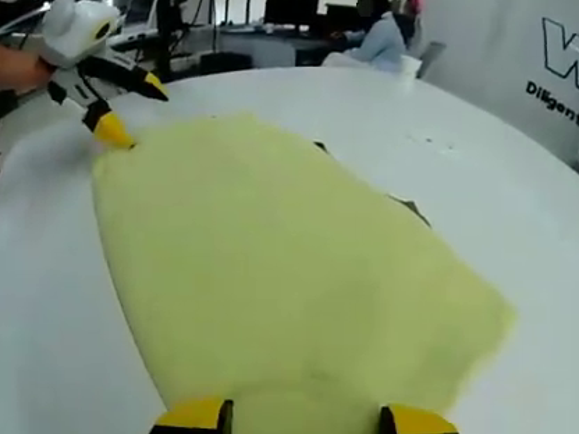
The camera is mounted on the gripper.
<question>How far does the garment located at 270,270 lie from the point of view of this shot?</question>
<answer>17.2 cm</answer>
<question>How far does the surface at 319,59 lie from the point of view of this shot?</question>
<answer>202.0 cm</answer>
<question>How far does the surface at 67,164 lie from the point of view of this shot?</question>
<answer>28.3 cm</answer>
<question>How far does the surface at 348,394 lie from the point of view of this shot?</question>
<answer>11.6 cm</answer>
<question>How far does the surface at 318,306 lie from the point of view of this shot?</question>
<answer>15.4 cm</answer>
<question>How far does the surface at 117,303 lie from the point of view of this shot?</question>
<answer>14.7 cm</answer>
